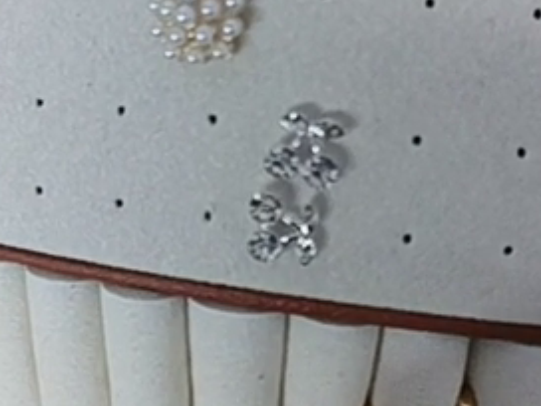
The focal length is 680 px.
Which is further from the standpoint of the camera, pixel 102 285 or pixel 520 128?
pixel 102 285

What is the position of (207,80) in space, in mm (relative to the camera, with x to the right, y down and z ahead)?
(-9, -17, 94)

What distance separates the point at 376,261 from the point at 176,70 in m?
0.04

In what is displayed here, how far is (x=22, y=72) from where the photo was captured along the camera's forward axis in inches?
3.96

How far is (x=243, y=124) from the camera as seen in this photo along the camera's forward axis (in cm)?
9.5

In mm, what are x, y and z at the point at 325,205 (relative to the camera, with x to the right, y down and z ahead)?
(8, 0, 95)

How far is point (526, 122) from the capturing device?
8.5 centimetres

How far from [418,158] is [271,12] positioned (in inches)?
1.10

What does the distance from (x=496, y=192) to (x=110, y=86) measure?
0.06 m

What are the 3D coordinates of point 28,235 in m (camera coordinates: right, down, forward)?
(-0.040, 0.006, 0.108)

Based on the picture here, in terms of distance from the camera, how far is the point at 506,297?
0.09 meters

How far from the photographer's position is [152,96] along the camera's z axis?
0.317 feet

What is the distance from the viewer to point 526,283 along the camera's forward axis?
0.09 meters

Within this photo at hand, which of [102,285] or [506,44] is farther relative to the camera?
[102,285]

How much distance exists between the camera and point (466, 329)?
9.5 centimetres

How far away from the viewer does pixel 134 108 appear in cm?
9.8

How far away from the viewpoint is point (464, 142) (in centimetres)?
8.8

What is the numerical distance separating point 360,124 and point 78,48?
0.142 ft

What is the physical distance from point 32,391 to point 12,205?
37mm

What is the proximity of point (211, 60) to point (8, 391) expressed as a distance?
7.5 cm
